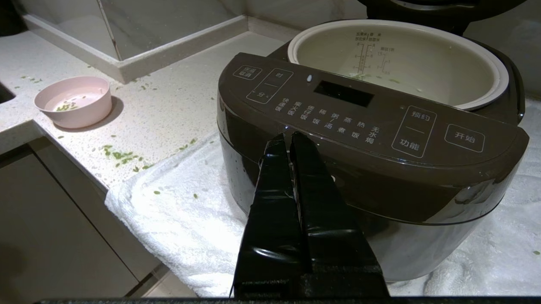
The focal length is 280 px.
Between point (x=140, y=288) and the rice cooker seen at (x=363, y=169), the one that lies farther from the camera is point (x=140, y=288).
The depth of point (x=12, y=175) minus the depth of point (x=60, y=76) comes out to -8.2 cm.
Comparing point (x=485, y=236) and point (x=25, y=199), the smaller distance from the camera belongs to point (x=485, y=236).
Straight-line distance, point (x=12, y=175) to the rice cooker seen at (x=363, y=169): 67.8 cm.
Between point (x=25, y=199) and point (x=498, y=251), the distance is 82.8 cm.
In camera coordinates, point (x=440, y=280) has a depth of 29.0 cm.
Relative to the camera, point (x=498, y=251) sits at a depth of 32.1 cm.
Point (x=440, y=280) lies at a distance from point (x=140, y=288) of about 109.5 cm.
